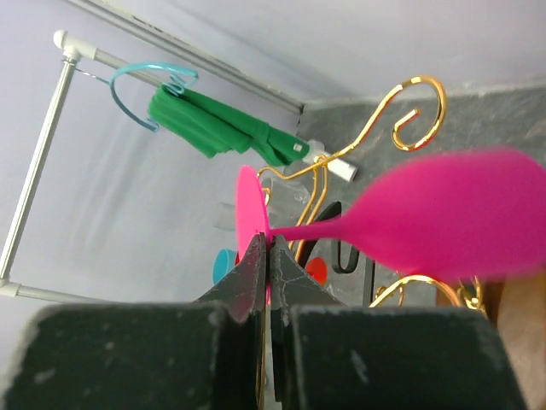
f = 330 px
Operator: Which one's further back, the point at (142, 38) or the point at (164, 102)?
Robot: the point at (142, 38)
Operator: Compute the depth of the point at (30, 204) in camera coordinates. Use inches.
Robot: 23.9 in
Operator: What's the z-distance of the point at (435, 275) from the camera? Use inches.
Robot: 6.8 in
